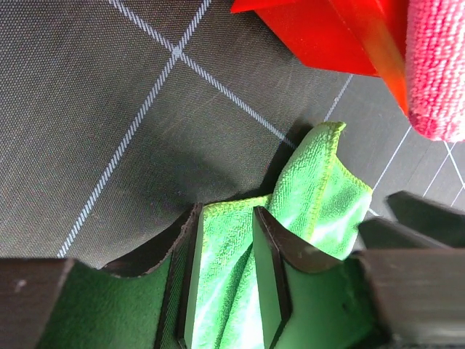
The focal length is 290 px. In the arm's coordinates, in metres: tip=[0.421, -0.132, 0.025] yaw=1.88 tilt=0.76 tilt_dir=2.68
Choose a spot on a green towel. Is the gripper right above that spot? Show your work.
Green towel: pixel (317, 200)
Going straight down, the gripper lands at: (218, 205)
Offset right in the picture ~ 0.054 m
Offset up in the picture ~ -0.004 m
Picture right, in the arm's axes = (cos(yaw), sin(yaw)) = (cos(1.88), sin(1.88)) = (-0.304, 0.953)
Picture up, in the arm's axes = (-sin(yaw), cos(yaw)) = (-0.953, -0.304)
Move = offset right * picture right + offset up * picture up = 0.054 * (-0.304, 0.953) + (-0.004) * (-0.953, -0.304) = (-0.013, 0.053) m
Target = tip + move = (0.421, -0.132) + (-0.013, 0.053) = (0.408, -0.079) m
Length of the move = sqrt((-0.013)**2 + 0.053**2) = 0.055 m
Lined up (within 0.02 m)? 0.055 >= 0.02, so no
